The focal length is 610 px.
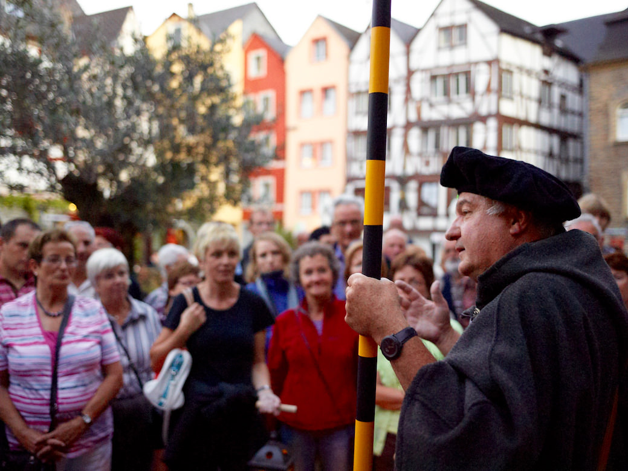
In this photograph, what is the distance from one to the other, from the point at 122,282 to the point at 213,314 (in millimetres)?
1038

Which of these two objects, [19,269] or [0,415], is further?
[19,269]

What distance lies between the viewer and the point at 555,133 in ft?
90.6

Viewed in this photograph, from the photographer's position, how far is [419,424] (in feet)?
5.07

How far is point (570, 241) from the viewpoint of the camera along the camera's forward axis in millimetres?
1725

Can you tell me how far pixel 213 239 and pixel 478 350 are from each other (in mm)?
2983

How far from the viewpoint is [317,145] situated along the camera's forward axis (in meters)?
31.0

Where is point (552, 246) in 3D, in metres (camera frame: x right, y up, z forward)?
(0.67, -0.03, 1.70)

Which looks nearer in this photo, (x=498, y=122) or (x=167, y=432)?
(x=167, y=432)

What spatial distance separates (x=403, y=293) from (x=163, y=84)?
11012mm

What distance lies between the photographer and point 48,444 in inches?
131

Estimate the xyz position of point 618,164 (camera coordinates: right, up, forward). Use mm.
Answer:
(13206, 3099, 26369)

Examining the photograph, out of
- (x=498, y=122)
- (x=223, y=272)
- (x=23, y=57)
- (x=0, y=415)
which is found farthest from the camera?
(x=498, y=122)

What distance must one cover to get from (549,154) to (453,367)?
2809 centimetres

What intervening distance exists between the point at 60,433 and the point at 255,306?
1.41 metres

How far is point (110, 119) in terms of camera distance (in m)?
11.4

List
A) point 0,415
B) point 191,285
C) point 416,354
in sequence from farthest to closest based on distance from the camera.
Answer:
point 191,285
point 0,415
point 416,354

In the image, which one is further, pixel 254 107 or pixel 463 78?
pixel 463 78

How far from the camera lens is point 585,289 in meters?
1.61

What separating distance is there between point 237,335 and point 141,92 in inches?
363

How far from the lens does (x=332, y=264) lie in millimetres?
4273

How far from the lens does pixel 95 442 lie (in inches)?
142

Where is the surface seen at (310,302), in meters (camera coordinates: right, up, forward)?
(-0.02, -0.46, 4.16)
